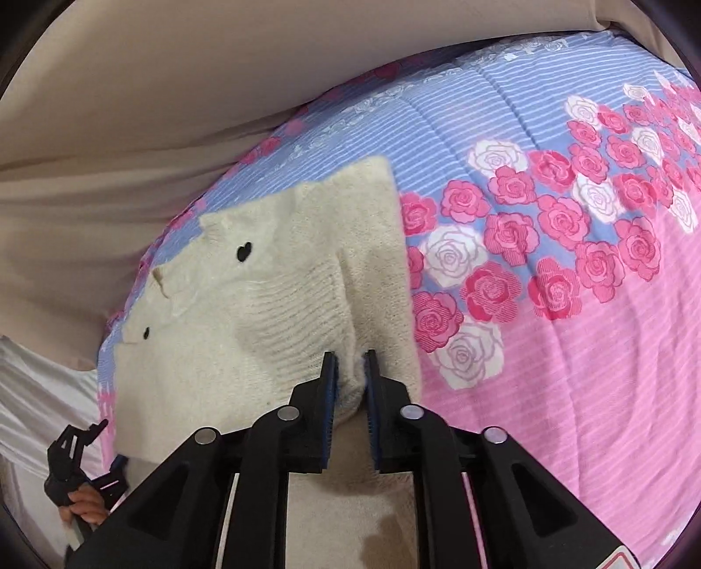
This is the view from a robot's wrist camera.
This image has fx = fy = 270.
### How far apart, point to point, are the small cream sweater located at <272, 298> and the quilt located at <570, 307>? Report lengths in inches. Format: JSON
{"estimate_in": 6.8}

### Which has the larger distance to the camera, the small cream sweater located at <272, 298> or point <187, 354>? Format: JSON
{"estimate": "point <187, 354>"}

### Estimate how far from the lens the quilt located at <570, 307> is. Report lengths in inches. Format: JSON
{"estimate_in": 3.8}

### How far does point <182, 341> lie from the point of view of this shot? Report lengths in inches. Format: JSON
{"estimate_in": 8.6}

